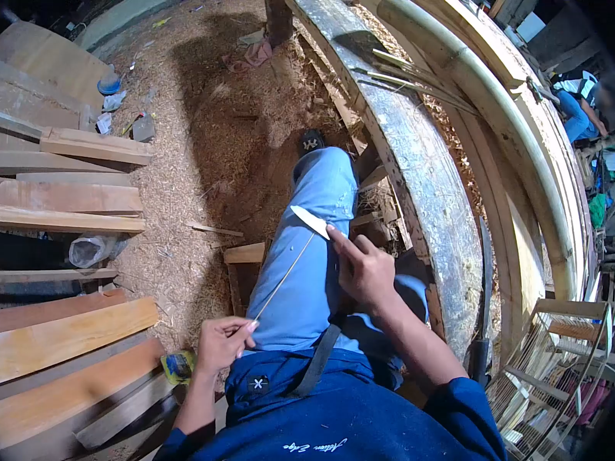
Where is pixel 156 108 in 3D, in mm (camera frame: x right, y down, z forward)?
(-781, -653, 934)

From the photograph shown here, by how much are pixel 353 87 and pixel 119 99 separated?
146.1 centimetres

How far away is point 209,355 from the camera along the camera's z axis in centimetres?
31.9

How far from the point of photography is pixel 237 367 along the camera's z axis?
0.38 m

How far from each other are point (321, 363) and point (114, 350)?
0.79 meters

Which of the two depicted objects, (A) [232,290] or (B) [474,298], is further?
(A) [232,290]

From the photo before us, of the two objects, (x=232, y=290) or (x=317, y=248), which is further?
(x=232, y=290)

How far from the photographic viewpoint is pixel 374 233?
785 mm

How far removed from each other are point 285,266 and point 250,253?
34.3cm

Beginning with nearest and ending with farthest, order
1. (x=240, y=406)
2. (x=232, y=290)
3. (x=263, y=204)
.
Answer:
(x=240, y=406) < (x=232, y=290) < (x=263, y=204)

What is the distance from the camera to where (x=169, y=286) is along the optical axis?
2.645ft

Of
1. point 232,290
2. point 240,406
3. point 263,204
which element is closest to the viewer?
point 240,406

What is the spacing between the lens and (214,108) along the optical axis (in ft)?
3.14

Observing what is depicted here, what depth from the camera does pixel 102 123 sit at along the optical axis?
0.88m

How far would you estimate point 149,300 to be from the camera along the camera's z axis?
0.74 m

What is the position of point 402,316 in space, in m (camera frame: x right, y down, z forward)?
(0.157, 0.139, 0.346)

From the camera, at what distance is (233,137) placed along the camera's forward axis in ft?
3.08

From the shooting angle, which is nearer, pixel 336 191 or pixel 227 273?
pixel 336 191

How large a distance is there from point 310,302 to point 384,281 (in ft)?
0.42

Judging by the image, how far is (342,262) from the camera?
0.39m

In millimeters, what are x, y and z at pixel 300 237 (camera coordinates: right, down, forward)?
(-12, 12, 397)

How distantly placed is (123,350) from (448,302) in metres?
1.01

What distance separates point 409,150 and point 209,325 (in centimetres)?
44.6
